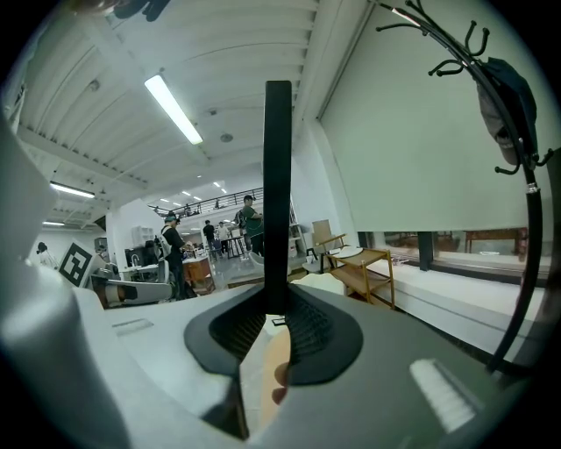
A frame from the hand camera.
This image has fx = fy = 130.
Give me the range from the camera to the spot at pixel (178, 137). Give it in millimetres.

1678 millimetres

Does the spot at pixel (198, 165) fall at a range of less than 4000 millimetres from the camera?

Yes

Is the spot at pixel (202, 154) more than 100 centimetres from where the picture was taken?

Yes

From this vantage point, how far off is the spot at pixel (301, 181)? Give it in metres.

2.779 metres

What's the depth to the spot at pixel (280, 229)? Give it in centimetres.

8.9 centimetres

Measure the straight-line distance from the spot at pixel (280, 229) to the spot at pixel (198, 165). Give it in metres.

3.329 metres

